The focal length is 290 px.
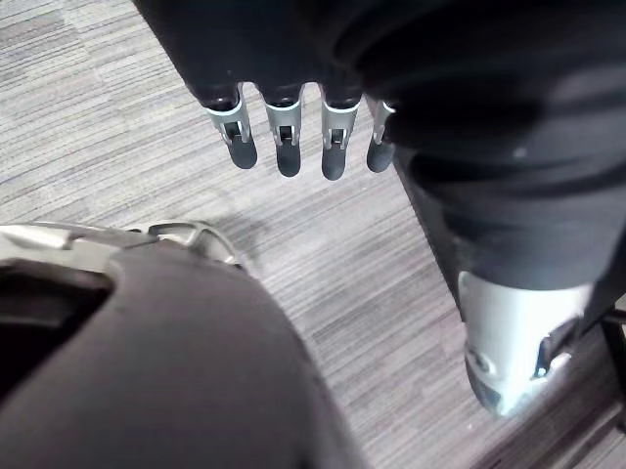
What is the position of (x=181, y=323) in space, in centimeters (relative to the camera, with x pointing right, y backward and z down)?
(-5.5, -11.7, 3.2)

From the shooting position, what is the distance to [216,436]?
3.09 inches

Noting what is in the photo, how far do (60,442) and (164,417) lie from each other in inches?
0.83

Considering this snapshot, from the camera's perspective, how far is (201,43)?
3.23 inches

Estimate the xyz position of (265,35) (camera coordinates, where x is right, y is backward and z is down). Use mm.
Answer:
(-15, -78, -54)

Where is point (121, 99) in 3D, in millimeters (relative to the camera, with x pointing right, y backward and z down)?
(-352, -527, -254)

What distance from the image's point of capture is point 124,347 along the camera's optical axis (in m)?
0.097

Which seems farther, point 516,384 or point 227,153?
point 227,153

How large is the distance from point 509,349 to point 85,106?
682 mm

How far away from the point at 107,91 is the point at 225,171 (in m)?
0.235

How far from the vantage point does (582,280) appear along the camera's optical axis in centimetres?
7.3

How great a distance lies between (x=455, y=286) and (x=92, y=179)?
29.19 inches

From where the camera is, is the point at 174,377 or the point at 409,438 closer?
the point at 174,377

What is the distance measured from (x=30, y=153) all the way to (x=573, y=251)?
70.5cm

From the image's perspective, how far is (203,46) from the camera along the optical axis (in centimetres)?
8.3

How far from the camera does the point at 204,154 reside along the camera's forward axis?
562mm

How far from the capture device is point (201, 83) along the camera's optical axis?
99 millimetres

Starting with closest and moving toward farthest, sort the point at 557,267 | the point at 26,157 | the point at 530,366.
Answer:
the point at 557,267
the point at 530,366
the point at 26,157

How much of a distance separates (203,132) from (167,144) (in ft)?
0.221

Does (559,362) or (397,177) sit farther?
(397,177)

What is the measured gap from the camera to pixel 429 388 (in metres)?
0.676

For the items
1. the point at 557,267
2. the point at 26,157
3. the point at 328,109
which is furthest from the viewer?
the point at 26,157

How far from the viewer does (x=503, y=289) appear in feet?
0.264
